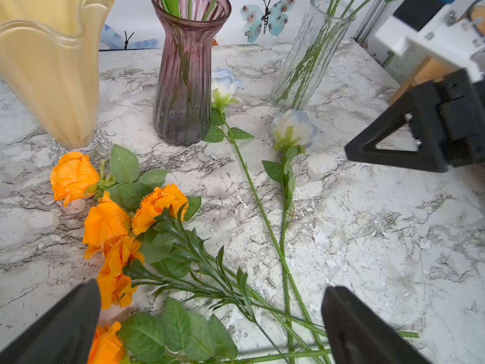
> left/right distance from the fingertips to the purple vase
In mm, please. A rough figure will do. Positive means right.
-34
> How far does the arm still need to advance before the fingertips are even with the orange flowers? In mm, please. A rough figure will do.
173
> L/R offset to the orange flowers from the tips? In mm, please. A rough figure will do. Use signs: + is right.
-126
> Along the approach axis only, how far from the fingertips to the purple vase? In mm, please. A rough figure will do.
297
